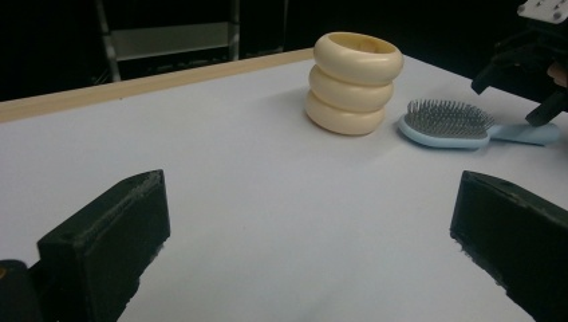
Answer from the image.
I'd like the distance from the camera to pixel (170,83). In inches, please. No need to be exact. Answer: 18 inches
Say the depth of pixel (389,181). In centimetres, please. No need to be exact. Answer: 30 centimetres
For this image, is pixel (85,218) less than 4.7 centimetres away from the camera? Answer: no
